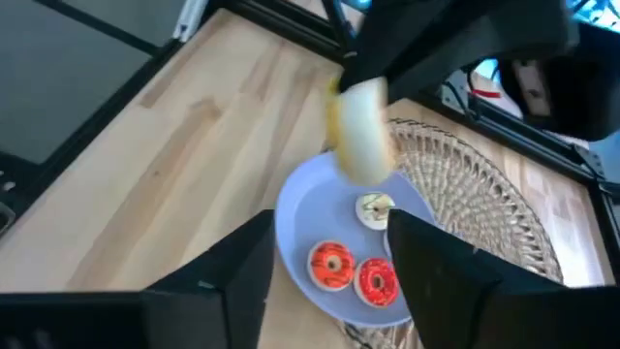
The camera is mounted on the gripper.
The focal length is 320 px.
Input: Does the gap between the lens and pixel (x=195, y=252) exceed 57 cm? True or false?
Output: false
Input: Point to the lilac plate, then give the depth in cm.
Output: (x=300, y=217), 34 cm
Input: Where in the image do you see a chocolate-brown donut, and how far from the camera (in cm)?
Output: chocolate-brown donut not visible
